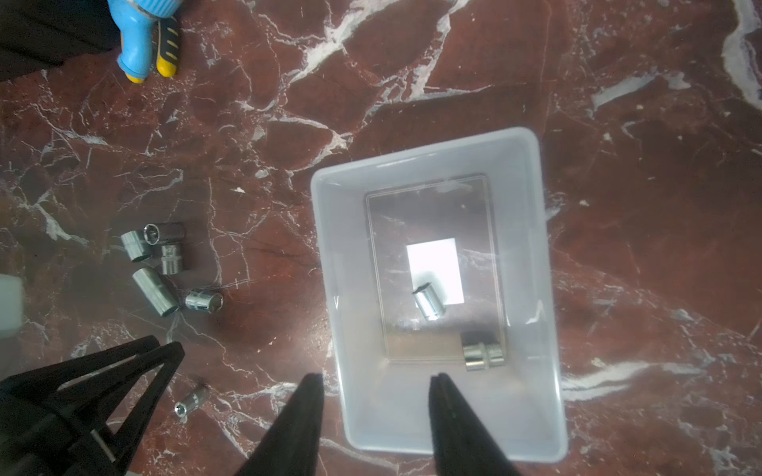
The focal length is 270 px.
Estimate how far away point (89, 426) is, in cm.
16.1
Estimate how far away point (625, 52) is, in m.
0.165
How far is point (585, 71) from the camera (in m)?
0.170
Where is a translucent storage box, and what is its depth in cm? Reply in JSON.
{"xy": [432, 214], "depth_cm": 19.8}
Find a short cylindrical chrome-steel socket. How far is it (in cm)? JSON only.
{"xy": [147, 278], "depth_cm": 25.6}
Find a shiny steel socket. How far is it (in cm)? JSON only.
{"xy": [160, 233], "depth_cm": 23.4}
